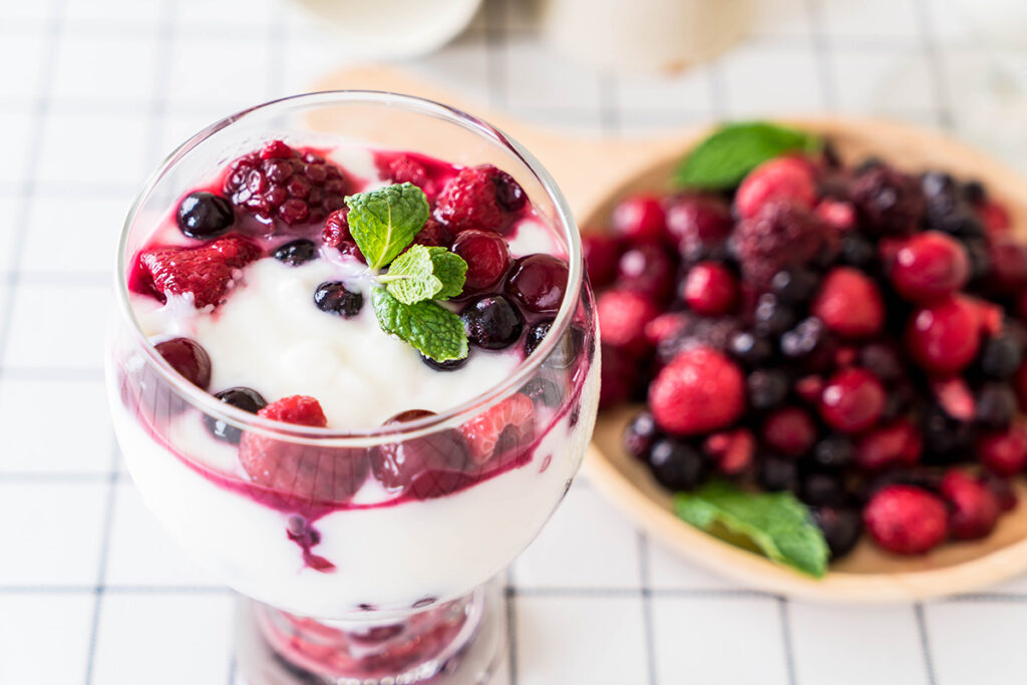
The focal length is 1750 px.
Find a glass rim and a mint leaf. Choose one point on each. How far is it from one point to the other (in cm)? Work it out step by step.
Glass rim: at (374, 431), depth ≈ 25.7 cm
Mint leaf: at (760, 522), depth ≈ 37.5 cm
Offset across the image ≈ 7.8 cm
Depth offset = 37.5 - 25.7 = 11.8 cm
Total distance = √(offset across the image² + depth offset²) = √(7.8² + 11.8²) = 14.1 cm
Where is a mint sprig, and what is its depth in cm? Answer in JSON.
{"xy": [408, 271], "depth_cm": 28.1}
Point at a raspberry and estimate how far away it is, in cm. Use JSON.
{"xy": [301, 459], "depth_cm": 26.0}
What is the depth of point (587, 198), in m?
0.444
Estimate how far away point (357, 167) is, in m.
0.313
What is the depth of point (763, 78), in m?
0.498
